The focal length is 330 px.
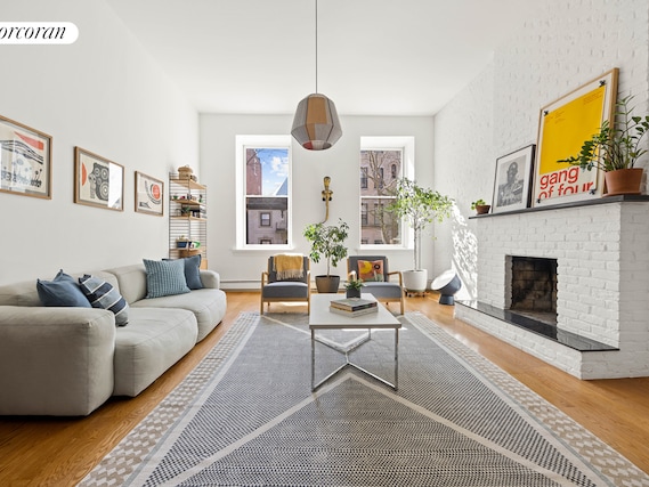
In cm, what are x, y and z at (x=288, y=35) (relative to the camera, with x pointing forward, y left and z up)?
(381, 43, 242)

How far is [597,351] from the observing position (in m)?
2.40

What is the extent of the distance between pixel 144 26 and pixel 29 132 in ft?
6.66

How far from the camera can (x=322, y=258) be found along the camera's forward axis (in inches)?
243

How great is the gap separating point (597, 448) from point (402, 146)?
5.84m

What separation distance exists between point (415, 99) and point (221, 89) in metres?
3.23

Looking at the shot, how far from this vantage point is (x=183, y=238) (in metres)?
5.13

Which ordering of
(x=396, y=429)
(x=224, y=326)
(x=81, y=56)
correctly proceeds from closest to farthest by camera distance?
1. (x=396, y=429)
2. (x=81, y=56)
3. (x=224, y=326)

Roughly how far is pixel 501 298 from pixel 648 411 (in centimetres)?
181

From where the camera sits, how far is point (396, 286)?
443 centimetres

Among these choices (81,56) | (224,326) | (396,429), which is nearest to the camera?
(396,429)

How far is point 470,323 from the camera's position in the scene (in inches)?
152

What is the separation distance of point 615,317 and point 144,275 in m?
4.23

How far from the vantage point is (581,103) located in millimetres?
2809

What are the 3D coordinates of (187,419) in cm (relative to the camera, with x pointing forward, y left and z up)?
(186, 78, -101)

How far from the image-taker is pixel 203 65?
4443 millimetres

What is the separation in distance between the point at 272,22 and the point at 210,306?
10.3 ft

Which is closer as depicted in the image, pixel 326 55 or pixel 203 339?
pixel 203 339

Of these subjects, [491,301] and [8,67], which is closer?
[8,67]

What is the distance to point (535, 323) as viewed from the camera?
3.10 m

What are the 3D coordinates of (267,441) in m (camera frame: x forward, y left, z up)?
(1.65, 0.29, -1.01)

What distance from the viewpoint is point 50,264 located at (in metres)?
2.57
